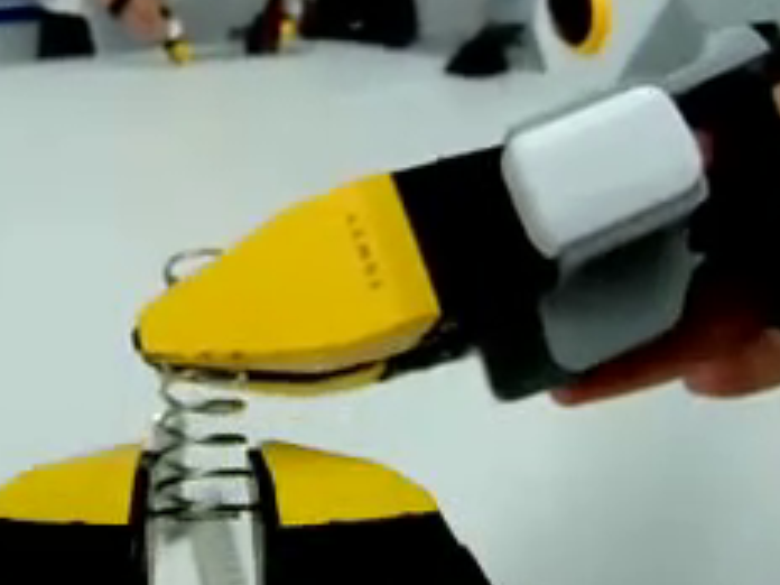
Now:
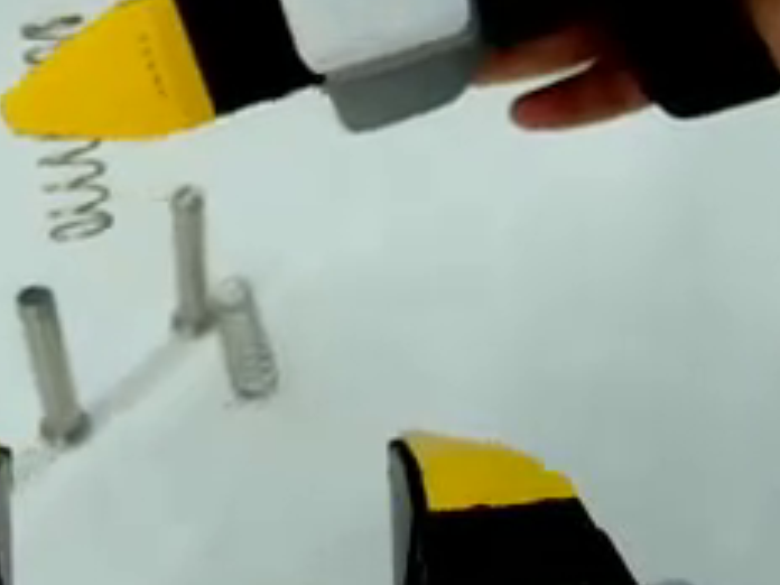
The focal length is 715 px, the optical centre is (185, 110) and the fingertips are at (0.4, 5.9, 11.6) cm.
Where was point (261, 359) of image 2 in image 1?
[232, 570]
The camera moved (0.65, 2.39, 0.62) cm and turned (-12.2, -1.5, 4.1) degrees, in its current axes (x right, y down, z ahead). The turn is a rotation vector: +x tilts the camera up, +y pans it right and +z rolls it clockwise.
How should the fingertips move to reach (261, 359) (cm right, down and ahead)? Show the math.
In image 1: (232, 570)
Lens distortion: too large to triangulate
Estimated depth ~ 23.7 cm
Right of the camera ~ 2.6 cm
Down from the camera ~ 8.6 cm
Offset = (right, down, depth) - fingertips = (2.6, 8.6, 23.7) - (0.4, 5.9, 11.6) = (2.2, 2.7, 12.1) cm
Between the fingers? no
